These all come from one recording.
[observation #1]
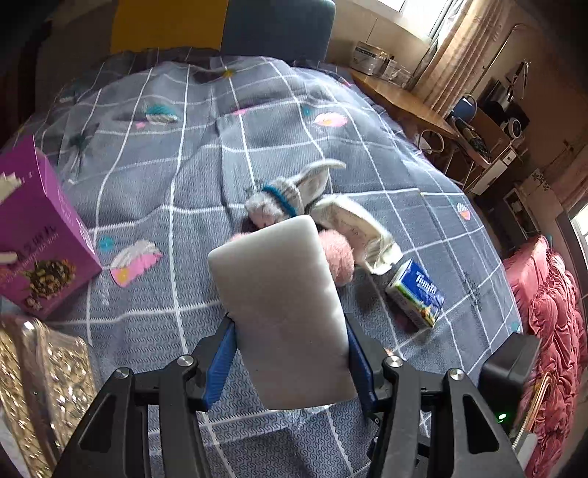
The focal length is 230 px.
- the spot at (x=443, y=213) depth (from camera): 37 centimeters
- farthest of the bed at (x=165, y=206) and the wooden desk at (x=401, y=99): The wooden desk
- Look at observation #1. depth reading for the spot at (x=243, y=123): 32 centimeters
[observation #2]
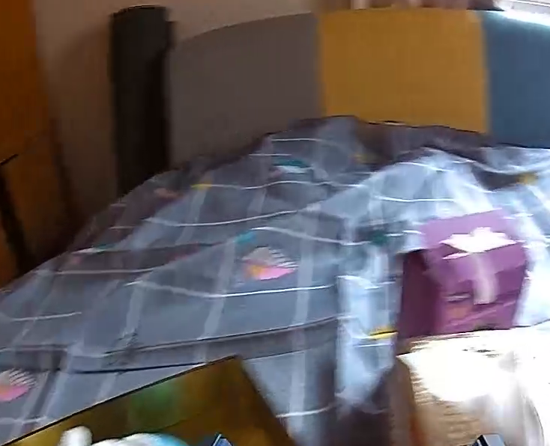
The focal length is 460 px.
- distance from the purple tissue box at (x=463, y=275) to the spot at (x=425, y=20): 86 centimeters
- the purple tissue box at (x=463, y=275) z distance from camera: 32 centimeters
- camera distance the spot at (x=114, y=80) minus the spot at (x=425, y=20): 21 centimeters
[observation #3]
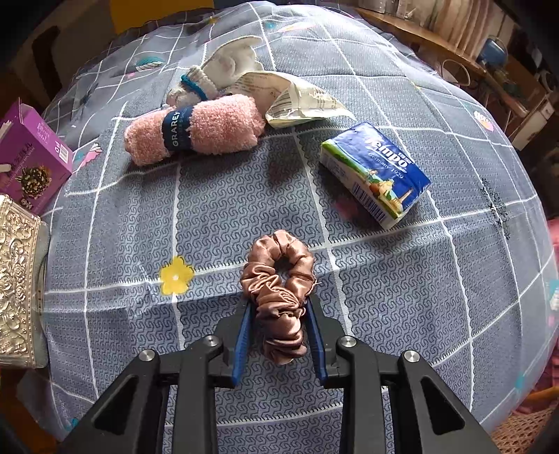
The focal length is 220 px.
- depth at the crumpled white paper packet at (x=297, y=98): 14 centimeters
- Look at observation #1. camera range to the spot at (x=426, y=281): 24 centimeters
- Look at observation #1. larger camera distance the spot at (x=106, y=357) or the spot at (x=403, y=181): The spot at (x=403, y=181)
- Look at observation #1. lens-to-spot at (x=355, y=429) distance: 17 centimeters
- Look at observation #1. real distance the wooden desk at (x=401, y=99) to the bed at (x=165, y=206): 99 centimeters
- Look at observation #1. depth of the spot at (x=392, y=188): 34 centimeters
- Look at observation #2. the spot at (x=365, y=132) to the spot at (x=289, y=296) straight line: 58 centimeters
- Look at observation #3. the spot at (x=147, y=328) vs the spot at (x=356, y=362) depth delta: 6 centimeters
